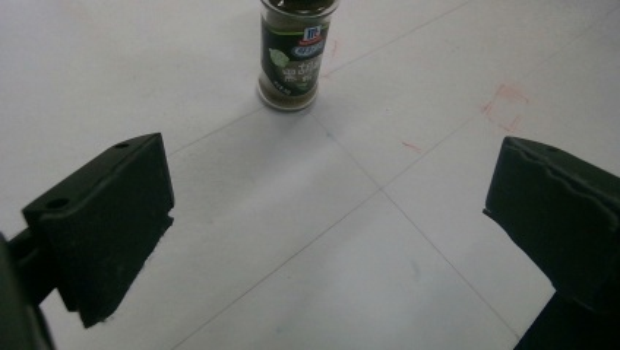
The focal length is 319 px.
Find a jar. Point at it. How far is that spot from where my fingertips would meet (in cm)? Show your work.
Where the fingertips would meet: at (323, 161), depth ~ 10.8 cm
Jar: at (295, 56), depth ~ 17.1 cm
Ahead = object depth - fingertip depth = 17.1 - 10.8 = 6.3 cm
Right of the fingertips ~ -1.3 cm
Down from the fingertips ~ -6.0 cm
Total distance = sqrt(ahead**2 + right**2 + down**2) = sqrt(6.3**2 + (-1.3)**2 + (-6.0)**2) = 8.8 cm
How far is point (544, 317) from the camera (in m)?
0.172
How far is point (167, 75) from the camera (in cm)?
21.8
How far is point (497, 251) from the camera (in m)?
0.187
